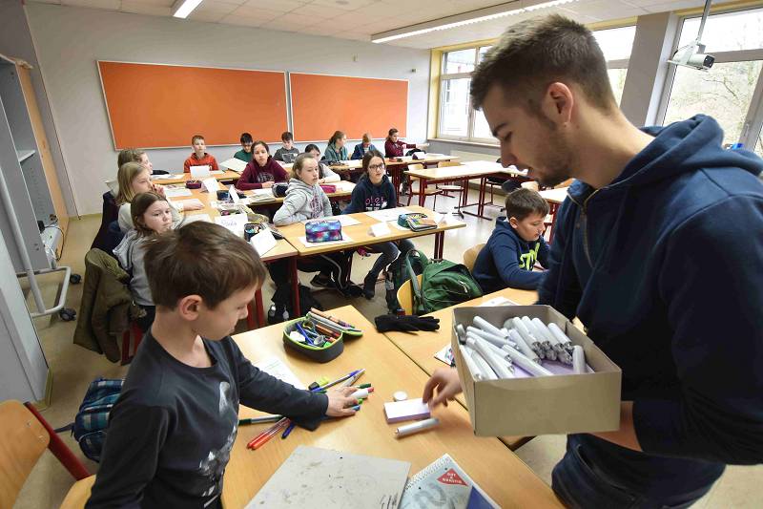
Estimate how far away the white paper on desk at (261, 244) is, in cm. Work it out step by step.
Edges: (251, 245), (271, 229)
True span ≈ 17.4 cm
Apparent span = √((271 − 251)² + (245 − 229)²) = 26 px
Focal length ≈ 380 px
Distance = focal length × true span / apparent span = 380 × 17.4 / 26 = 254.3 cm
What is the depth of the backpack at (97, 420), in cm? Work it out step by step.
Edges: (114, 378), (88, 459)
True span ≈ 35.3 cm
Apparent span = √((114 − 88)² + (459 − 378)²) = 85 px
Distance = focal length × true span / apparent span = 380 × 35.3 / 85 = 157.8 cm
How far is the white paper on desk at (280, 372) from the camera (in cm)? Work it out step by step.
Edges: (254, 362), (306, 388)
True span ≈ 19.6 cm
Apparent span = √((306 − 254)² + (388 − 362)²) = 58 px
Distance = focal length × true span / apparent span = 380 × 19.6 / 58 = 128.4 cm
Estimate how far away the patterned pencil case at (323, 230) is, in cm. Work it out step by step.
Edges: (305, 233), (341, 229)
True span ≈ 26.7 cm
Apparent span = √((341 − 305)² + (233 − 229)²) = 36 px
Distance = focal length × true span / apparent span = 380 × 26.7 / 36 = 281.8 cm
